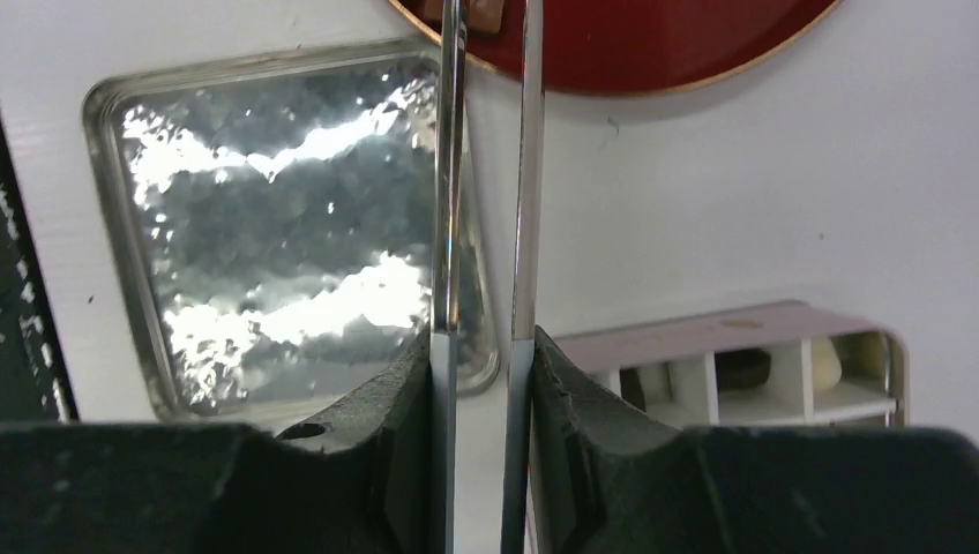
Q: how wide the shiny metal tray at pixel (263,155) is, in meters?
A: 0.17
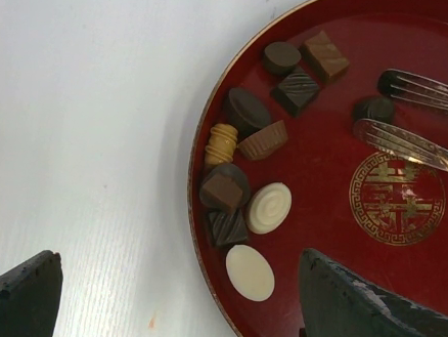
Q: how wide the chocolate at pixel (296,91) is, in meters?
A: 0.03
